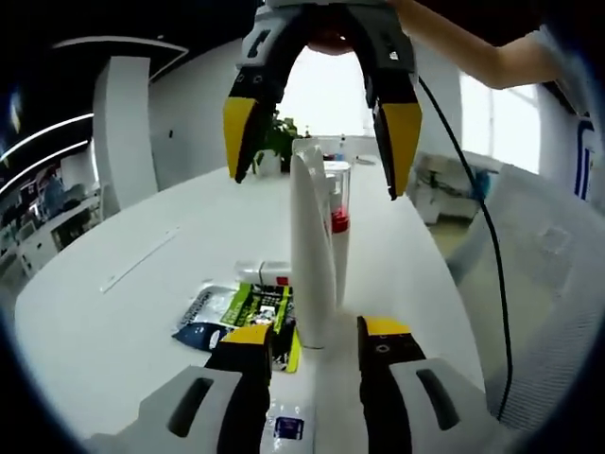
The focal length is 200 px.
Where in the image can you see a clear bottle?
(338,218)

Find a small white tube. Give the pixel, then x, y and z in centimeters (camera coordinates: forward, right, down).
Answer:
(265, 272), at (25.4, -5.4, 6.0)

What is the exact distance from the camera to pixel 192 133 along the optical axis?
237.0 centimetres

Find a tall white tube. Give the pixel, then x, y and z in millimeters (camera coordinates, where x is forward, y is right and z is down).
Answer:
(312, 251), at (99, 3, 12)

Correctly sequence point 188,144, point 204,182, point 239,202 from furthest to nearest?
point 188,144 > point 204,182 > point 239,202

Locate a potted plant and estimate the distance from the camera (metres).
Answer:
[279,142], 0.849 metres

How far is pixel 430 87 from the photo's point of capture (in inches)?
63.66

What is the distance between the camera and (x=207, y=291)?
0.248 m

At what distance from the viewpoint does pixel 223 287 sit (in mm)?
260

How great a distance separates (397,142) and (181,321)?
277 millimetres

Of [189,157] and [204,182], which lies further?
[189,157]

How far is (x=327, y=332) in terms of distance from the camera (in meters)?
0.143

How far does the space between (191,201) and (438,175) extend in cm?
232.3

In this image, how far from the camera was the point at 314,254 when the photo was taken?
101mm

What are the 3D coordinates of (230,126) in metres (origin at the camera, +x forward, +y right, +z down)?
(0.097, -0.043, -0.057)

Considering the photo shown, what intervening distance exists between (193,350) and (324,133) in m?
2.386

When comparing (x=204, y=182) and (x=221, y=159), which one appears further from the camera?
(x=221, y=159)

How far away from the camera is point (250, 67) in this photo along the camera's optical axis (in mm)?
92

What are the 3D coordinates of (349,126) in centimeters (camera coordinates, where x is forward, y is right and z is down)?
(209.2, 49.8, -117.5)

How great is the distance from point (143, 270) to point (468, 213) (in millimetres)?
2904

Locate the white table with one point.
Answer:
[123,322]

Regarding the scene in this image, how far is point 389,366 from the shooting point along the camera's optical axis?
5.4cm
